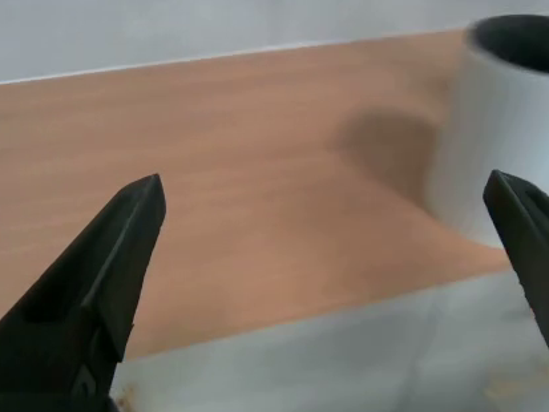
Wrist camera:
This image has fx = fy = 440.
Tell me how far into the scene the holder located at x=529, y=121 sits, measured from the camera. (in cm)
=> Looks like 36.2 cm.
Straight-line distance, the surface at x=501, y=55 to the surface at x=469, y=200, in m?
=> The distance is about 0.143 m.
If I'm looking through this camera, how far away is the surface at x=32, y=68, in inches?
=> The surface at x=32, y=68 sits about 30.7 in away.
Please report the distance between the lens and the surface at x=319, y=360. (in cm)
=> The surface at x=319, y=360 sits about 47.9 cm away.
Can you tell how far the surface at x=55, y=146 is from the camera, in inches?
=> The camera is 24.8 in from the surface at x=55, y=146.
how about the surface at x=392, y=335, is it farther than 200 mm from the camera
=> Yes.
